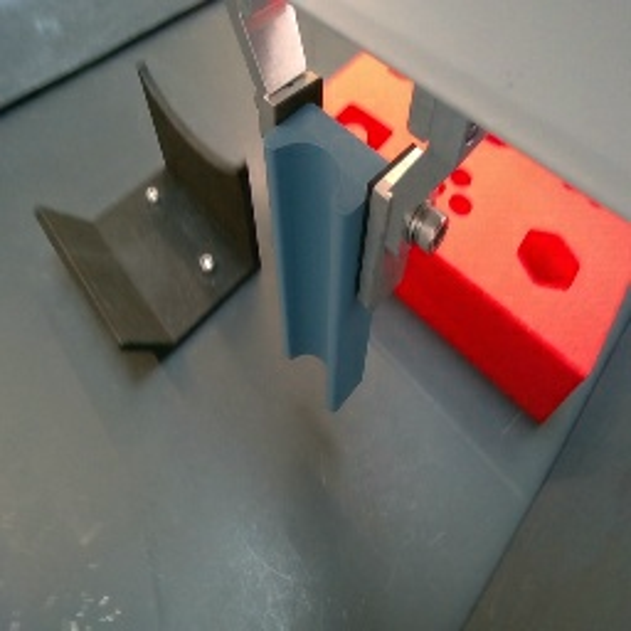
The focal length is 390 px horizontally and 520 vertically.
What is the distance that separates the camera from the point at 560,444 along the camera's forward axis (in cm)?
23.3

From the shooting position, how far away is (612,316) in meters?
0.212

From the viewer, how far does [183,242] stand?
294mm

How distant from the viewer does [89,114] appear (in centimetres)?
37.5

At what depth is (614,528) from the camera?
178 millimetres

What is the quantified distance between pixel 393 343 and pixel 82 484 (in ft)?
0.668

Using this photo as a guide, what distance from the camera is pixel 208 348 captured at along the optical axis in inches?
10.37

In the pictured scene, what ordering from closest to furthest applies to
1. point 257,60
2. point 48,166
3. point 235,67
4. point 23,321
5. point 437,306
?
point 257,60
point 437,306
point 23,321
point 48,166
point 235,67

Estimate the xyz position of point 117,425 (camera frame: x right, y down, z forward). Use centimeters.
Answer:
(-12.0, 5.0, 24.1)

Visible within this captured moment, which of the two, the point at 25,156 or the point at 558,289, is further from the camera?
the point at 25,156

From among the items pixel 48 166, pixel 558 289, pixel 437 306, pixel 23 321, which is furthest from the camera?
pixel 48 166

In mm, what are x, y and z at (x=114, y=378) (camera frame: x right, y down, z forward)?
(-128, 30, 254)

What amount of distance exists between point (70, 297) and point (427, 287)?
25.5 cm

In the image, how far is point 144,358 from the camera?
0.854 ft

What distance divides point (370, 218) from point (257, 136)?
10.68 inches

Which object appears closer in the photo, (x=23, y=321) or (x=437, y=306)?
(x=437, y=306)

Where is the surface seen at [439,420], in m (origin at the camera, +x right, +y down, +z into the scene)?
(0.082, 0.048, 0.240)

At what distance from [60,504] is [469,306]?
256 millimetres

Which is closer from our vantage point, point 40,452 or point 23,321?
point 40,452

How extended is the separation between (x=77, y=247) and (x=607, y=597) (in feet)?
1.075

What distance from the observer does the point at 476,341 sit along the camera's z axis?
0.243 m

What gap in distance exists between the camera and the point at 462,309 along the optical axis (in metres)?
0.239

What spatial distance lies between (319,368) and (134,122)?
26.7 cm
